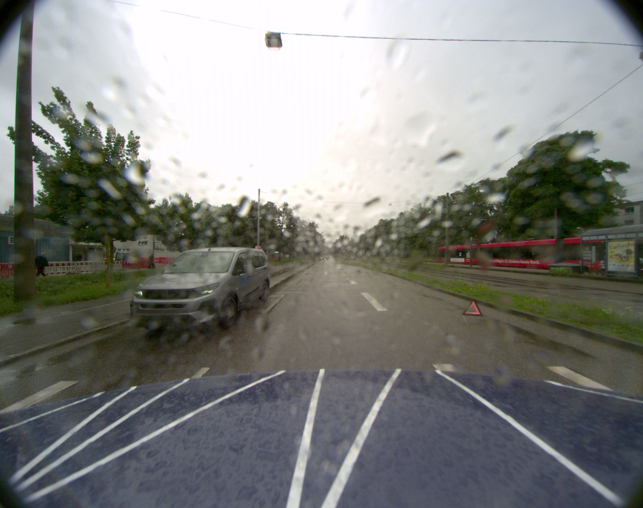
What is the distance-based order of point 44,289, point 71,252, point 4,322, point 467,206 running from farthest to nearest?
point 467,206
point 71,252
point 44,289
point 4,322

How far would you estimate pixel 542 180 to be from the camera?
31819 millimetres

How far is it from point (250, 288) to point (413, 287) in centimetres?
790

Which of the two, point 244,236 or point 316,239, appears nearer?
point 244,236

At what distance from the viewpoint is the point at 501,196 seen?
45.7 m

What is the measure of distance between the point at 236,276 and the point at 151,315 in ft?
5.73

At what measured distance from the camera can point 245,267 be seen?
6.24 metres

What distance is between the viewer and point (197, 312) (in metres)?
4.11

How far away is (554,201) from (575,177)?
11.7ft

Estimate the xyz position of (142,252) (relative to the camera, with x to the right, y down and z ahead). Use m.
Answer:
(-35.61, -0.82, 44.69)

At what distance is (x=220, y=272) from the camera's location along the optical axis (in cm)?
695

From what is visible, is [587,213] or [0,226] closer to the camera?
[0,226]

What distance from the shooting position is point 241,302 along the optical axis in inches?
218

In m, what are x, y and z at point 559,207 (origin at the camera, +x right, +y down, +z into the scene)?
(33.99, -6.96, 32.39)

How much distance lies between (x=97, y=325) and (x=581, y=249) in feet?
80.3

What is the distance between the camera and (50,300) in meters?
8.61

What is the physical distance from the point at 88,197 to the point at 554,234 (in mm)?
47508

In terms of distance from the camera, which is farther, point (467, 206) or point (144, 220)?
point (467, 206)

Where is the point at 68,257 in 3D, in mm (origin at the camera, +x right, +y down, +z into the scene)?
(-31943, 103, 28352)

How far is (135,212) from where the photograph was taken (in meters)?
9.89

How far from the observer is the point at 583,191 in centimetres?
3494

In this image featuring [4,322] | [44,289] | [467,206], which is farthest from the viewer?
[467,206]

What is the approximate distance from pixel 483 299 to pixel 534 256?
27.1 meters
